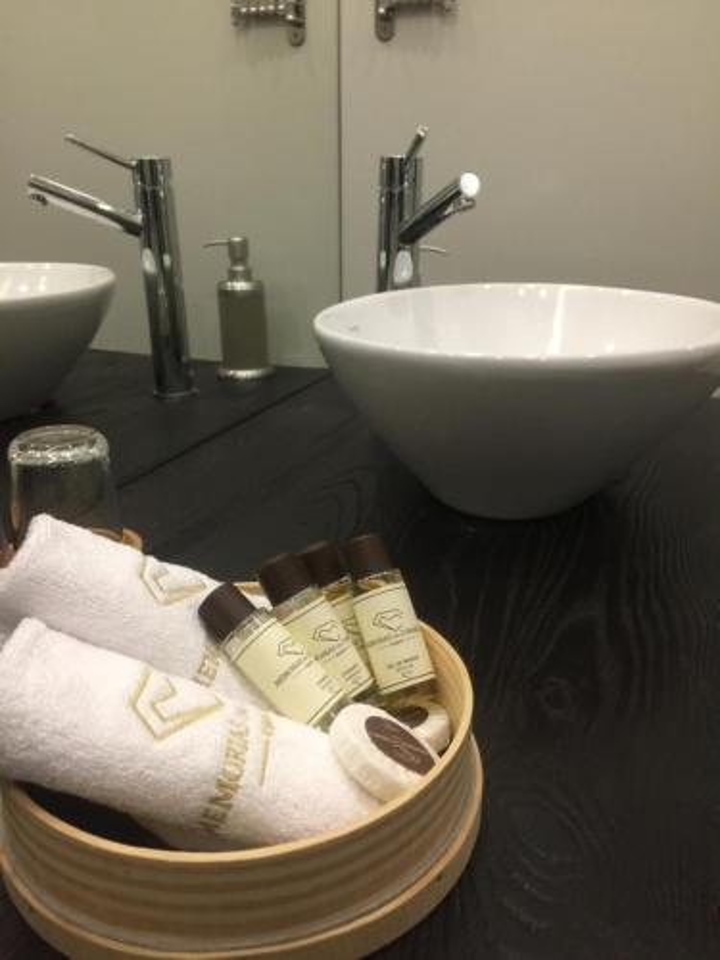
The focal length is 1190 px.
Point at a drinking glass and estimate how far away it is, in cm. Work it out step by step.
Pixel: (62, 479)
Edge pixels: (10, 446), (121, 525)
Span in the image = √((121 - 10)² + (525 - 446)²) = 136 px
True span ≈ 8.6 cm
Depth = focal length × true span / span in the image = 1190 × 8.6 / 136 = 75.2 cm
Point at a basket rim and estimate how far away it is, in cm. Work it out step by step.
Pixel: (275, 847)
Edge pixels: (68, 840), (471, 736)
Span in the image = √((471 - 68)² + (840 - 736)²) = 416 px
True span ≈ 18.2 cm
Depth = focal length × true span / span in the image = 1190 × 18.2 / 416 = 52.1 cm
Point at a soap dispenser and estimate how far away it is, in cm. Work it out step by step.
Pixel: (242, 317)
Edge pixels: (235, 237), (246, 379)
Span in the image = √((246 - 235)² + (379 - 237)²) = 142 px
True span ≈ 15.5 cm
Depth = focal length × true span / span in the image = 1190 × 15.5 / 142 = 129.9 cm
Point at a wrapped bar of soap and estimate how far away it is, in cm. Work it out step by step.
Pixel: (379, 751)
Edge pixels: (335, 719), (419, 780)
Span in the image = √((419 - 335)² + (780 - 719)²) = 104 px
True span ≈ 4.8 cm
Depth = focal length × true span / span in the image = 1190 × 4.8 / 104 = 54.9 cm
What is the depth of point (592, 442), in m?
0.831
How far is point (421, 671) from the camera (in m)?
0.615
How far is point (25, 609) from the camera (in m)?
0.565
